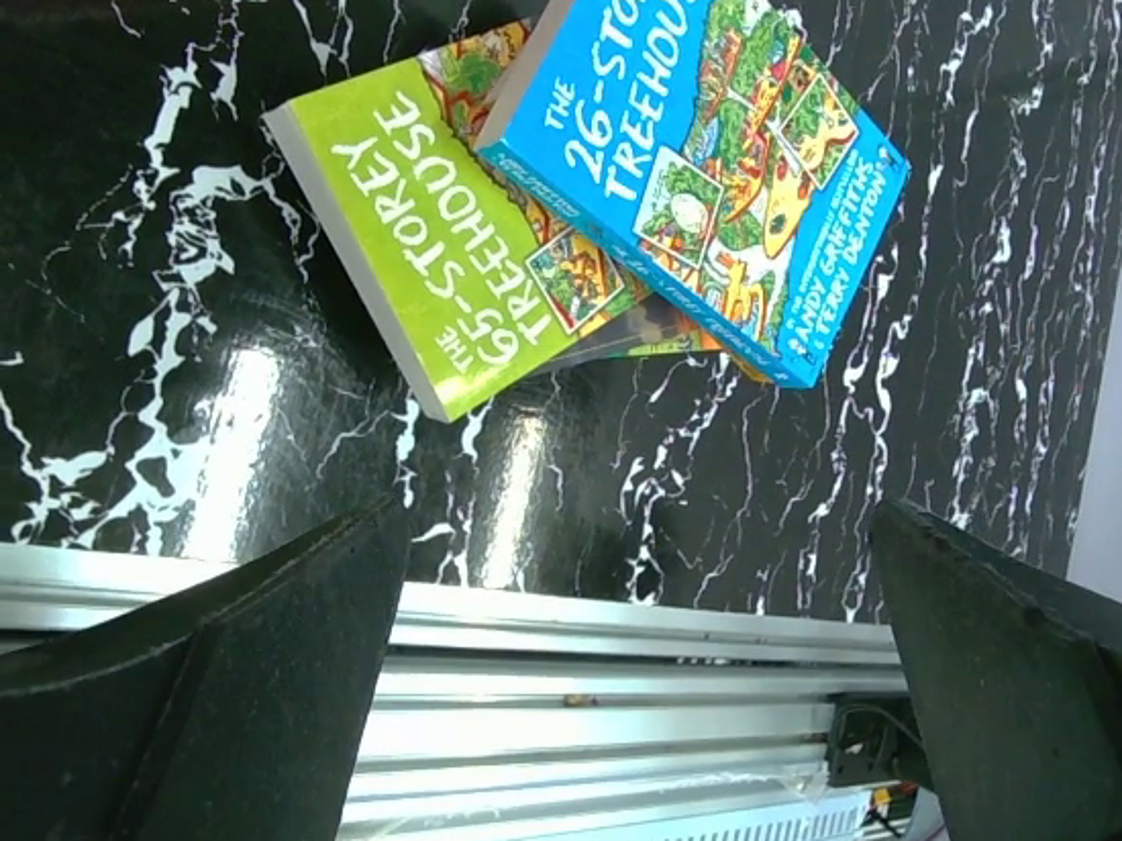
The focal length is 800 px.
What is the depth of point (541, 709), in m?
0.435
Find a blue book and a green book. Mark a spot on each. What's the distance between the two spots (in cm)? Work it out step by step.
Blue book: pixel (668, 111), depth ≈ 31.8 cm
Green book: pixel (478, 284), depth ≈ 31.9 cm
Offset in the image plane ≈ 10.3 cm
Depth offset = 31.9 - 31.8 = 0.1 cm
Distance = sqrt(offset in the image plane^2 + depth offset^2) = sqrt(10.3^2 + 0.1^2) = 10.3 cm
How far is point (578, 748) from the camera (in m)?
0.452
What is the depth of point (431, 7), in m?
0.366
